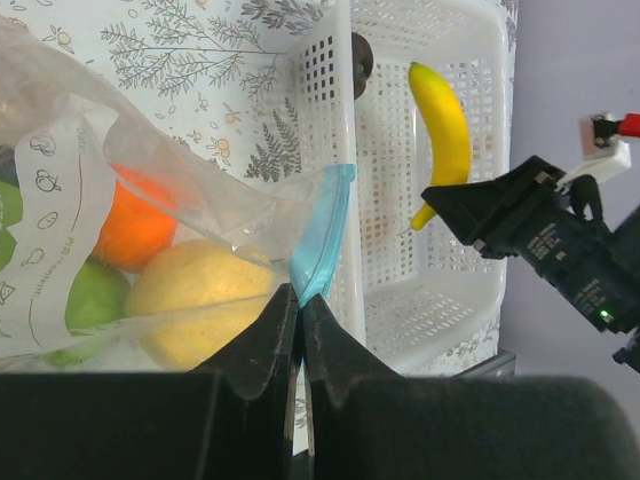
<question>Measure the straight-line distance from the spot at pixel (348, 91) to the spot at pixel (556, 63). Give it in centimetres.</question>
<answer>57.1 cm</answer>
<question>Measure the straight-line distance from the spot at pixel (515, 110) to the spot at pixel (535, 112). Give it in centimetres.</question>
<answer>3.4 cm</answer>
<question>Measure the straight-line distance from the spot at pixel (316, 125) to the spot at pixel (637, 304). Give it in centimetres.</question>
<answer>28.5 cm</answer>
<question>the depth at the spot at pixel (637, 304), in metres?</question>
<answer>0.334 m</answer>
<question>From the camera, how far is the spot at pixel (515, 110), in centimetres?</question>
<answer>79.2 cm</answer>
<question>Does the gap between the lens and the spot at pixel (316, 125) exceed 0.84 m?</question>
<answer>No</answer>
